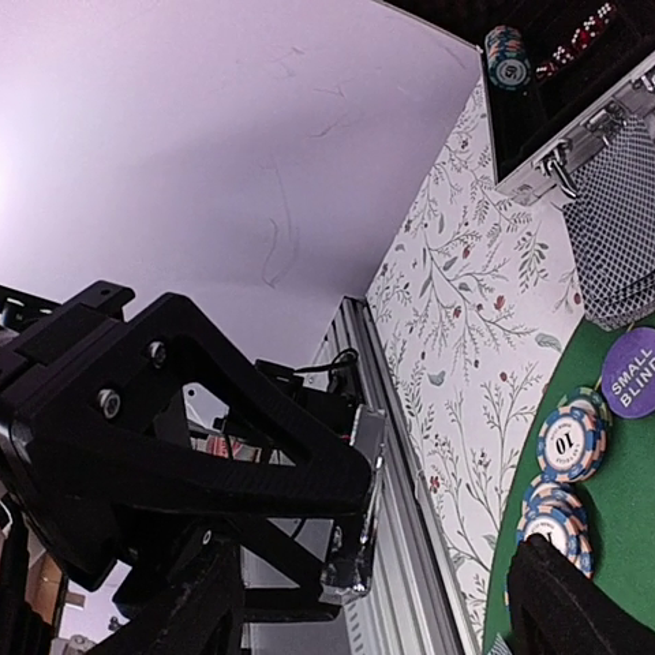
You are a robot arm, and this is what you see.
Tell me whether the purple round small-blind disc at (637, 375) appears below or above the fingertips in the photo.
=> Above
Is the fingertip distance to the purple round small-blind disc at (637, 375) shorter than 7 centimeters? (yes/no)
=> No
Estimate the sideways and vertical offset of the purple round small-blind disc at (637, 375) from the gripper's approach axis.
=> 13.2 centimeters right, 2.3 centimeters down
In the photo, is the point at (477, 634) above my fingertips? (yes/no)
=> No
